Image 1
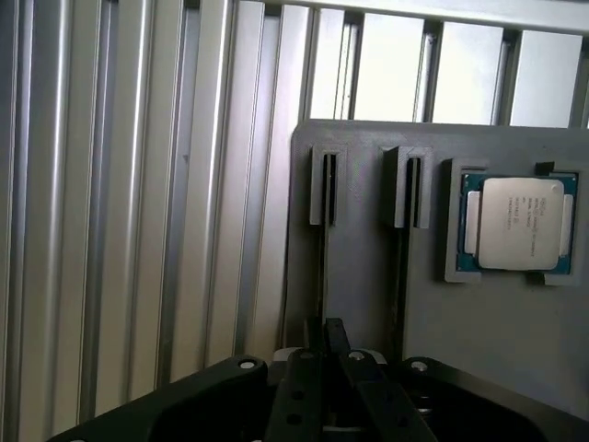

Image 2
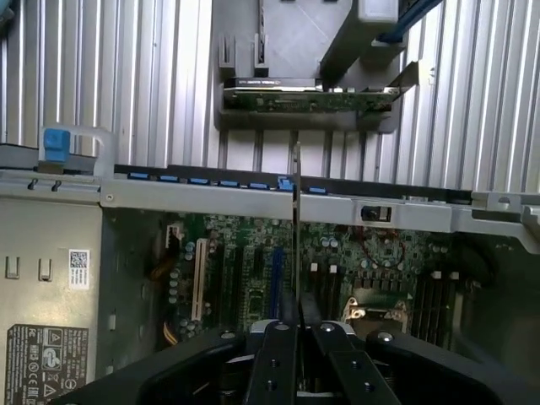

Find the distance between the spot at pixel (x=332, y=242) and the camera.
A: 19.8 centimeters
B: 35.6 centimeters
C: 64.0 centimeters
B: 35.6 centimeters
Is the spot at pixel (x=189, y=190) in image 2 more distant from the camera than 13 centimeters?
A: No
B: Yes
B: Yes
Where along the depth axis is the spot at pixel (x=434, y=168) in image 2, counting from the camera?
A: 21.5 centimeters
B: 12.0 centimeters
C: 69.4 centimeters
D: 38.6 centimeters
D: 38.6 centimeters
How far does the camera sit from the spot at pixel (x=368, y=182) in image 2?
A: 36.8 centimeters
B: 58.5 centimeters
A: 36.8 centimeters
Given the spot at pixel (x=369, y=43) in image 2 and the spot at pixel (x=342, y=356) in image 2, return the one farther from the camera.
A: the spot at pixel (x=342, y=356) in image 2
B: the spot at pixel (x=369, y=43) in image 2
B: the spot at pixel (x=369, y=43) in image 2
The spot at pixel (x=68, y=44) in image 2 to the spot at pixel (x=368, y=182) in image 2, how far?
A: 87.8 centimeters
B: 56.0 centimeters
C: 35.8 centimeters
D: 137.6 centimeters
C: 35.8 centimeters
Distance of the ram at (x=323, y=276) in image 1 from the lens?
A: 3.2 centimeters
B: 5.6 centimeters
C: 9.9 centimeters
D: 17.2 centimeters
D: 17.2 centimeters
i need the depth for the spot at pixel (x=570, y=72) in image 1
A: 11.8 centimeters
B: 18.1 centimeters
B: 18.1 centimeters
